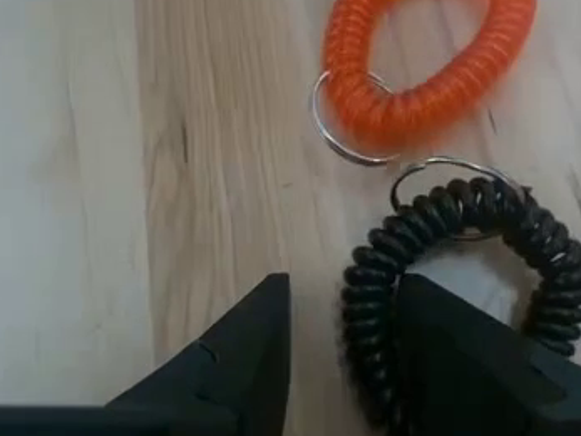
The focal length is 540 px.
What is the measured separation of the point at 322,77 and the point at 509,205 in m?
0.041

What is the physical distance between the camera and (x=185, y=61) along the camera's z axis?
106 millimetres

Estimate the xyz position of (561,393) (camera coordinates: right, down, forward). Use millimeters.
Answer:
(31, 20, 61)

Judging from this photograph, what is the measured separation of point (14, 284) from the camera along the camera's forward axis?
0.329ft

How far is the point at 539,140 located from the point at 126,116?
0.077 meters

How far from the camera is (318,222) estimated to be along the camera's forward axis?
0.095 metres

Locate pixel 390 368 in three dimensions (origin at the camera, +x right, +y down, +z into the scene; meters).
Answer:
(0.016, 0.024, 0.087)

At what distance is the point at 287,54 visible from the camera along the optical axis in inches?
4.11

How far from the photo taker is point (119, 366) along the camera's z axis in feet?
0.309

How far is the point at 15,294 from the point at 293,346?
0.052 metres

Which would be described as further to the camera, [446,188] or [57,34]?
[57,34]

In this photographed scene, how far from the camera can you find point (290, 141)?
99 mm

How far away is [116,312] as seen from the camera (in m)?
0.096

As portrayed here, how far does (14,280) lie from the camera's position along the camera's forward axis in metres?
0.101

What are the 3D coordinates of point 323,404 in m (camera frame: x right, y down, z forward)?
(0.005, 0.030, 0.087)

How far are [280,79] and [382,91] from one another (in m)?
0.020

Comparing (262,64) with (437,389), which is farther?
(262,64)

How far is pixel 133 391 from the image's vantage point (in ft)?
0.207

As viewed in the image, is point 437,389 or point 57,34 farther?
point 57,34

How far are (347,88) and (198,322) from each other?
48 millimetres
